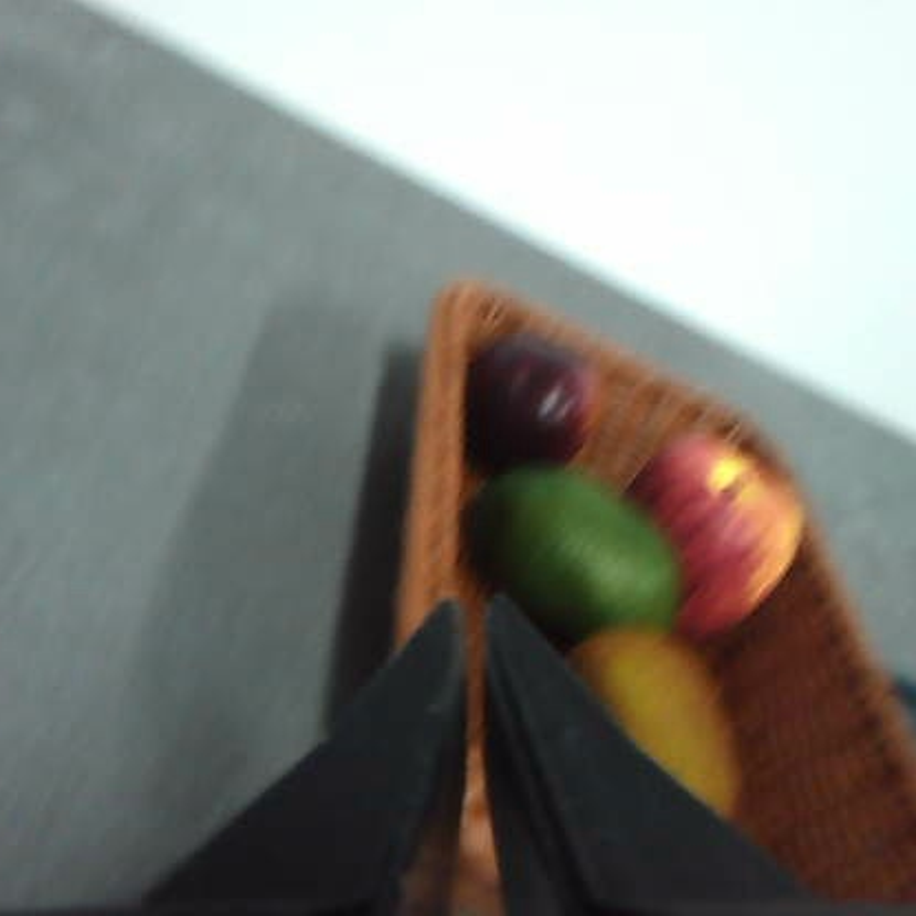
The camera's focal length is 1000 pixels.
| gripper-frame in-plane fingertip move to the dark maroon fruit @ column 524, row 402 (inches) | right 0.7; down 3.2 |
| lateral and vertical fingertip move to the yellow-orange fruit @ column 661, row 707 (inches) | right 2.1; down 4.9 |
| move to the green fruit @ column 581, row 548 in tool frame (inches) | right 1.4; down 4.1; forward 8.0 |
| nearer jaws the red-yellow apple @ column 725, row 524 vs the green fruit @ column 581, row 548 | green fruit |
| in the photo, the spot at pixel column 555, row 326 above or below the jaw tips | above |
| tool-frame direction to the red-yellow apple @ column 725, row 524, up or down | down |
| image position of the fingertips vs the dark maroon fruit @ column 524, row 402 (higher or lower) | lower |
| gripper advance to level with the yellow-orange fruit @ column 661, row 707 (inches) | 5.6 |
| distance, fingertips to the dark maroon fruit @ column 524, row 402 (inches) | 11.6 |
